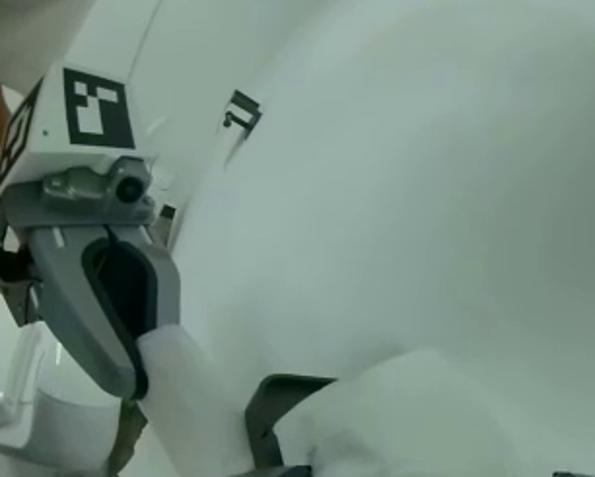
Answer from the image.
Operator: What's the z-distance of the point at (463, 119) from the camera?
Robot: 235 mm.
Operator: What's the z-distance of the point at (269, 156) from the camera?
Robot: 691 mm.
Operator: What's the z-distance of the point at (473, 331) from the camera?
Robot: 144 mm.
